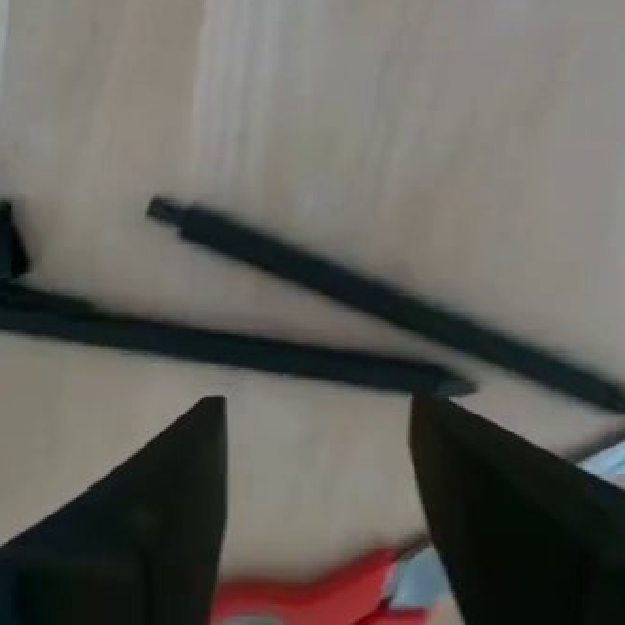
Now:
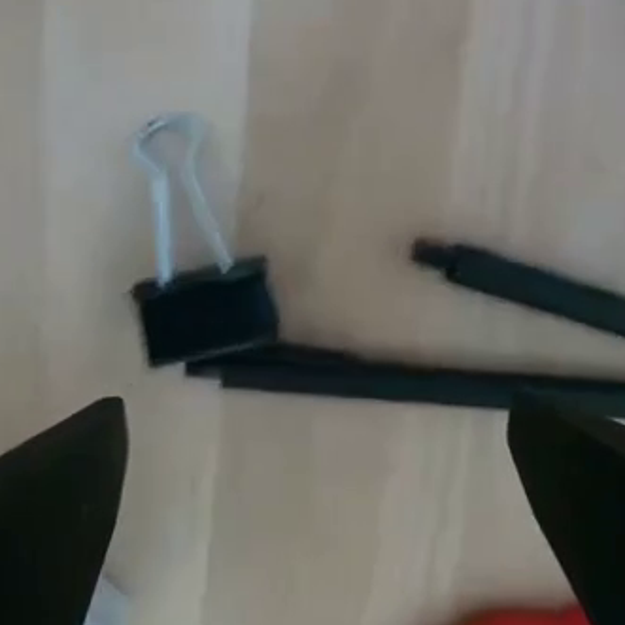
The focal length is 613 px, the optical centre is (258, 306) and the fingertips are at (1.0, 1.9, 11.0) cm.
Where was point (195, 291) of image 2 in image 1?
out of view
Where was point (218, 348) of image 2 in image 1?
out of view
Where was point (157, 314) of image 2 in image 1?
out of view
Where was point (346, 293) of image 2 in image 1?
[92, 244]
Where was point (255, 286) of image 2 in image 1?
out of view
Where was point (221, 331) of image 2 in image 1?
out of view
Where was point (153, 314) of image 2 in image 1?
out of view
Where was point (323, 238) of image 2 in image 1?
[74, 189]
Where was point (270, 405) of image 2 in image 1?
[16, 346]
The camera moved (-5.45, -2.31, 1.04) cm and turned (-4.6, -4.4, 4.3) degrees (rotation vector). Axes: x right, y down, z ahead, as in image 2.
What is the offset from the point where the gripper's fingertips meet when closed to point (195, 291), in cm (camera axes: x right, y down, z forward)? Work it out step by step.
In image 1: out of view, so can't triangulate
Depth ~ 14.4 cm
Right of the camera = (x - centre x) * depth / focal length = (195 - 258) * 14.4 / 613 = -1.5 cm
Down from the camera = (y - centre y) * depth / focal length = (291 - 306) * 14.4 / 613 = -0.4 cm
Offset = (right, down, depth) - fingertips = (-1.5, -0.4, 14.4) - (1.0, 1.9, 11.0) = (-2.5, -2.3, 3.4) cm
Between the fingers? no
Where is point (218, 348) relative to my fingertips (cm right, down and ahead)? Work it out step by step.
In image 1: out of view, so can't triangulate
Depth ~ 14.7 cm
Right of the camera = (x - centre x) * depth / focal length = (218 - 258) * 14.7 / 613 = -1.0 cm
Down from the camera = (y - centre y) * depth / focal length = (348 - 306) * 14.7 / 613 = 1.0 cm
Offset = (right, down, depth) - fingertips = (-1.0, 1.0, 14.7) - (1.0, 1.9, 11.0) = (-2.0, -0.9, 3.7) cm
Between the fingers? no
